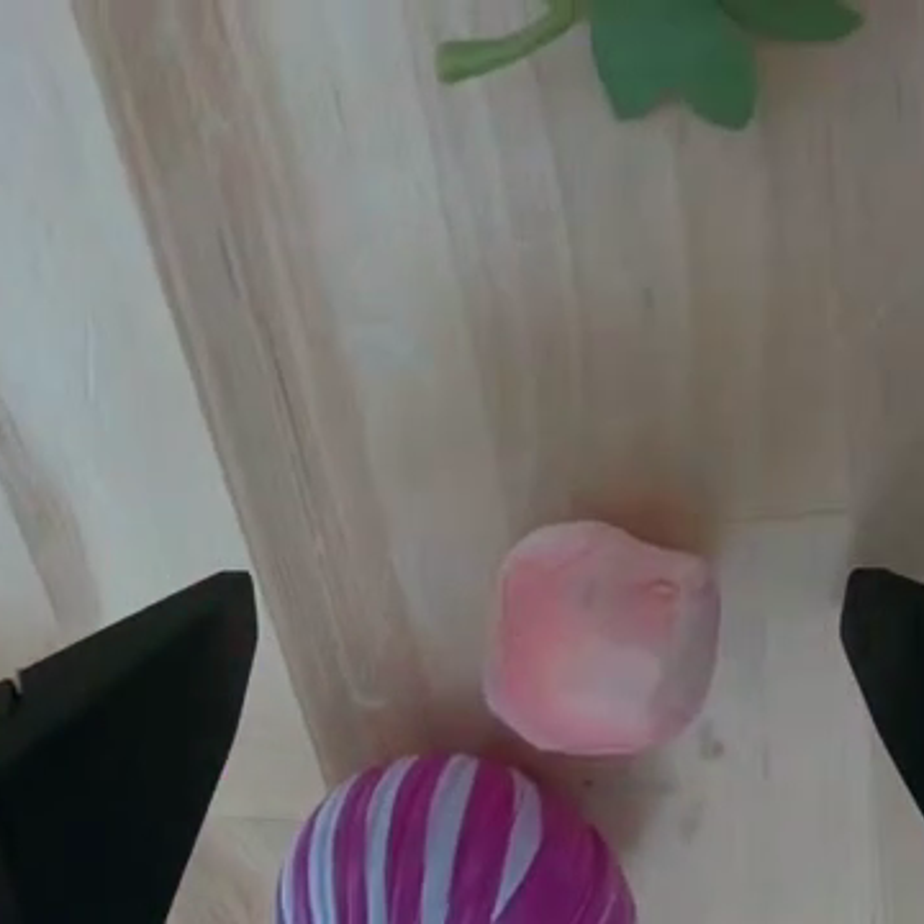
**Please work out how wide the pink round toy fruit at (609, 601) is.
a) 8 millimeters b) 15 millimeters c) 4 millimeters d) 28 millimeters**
d

